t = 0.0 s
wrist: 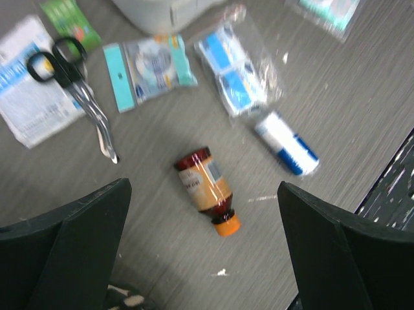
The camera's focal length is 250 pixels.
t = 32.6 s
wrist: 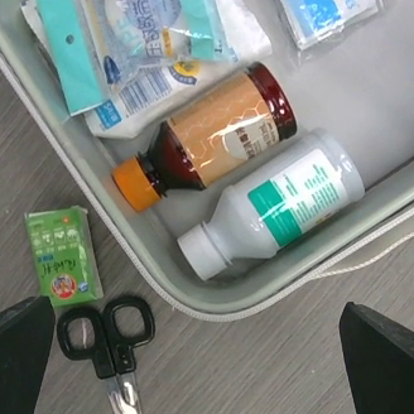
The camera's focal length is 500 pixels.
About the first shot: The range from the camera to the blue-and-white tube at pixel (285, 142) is 11.3 inches.
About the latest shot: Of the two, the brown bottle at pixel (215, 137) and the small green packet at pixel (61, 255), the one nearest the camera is the brown bottle.
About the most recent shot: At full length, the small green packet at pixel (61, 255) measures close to 2.3 inches.
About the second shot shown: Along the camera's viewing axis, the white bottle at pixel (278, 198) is 10.0 inches out.
